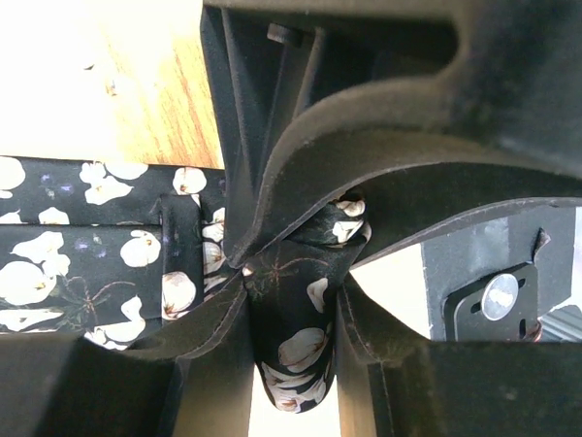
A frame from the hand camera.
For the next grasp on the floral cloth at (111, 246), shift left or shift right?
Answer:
left
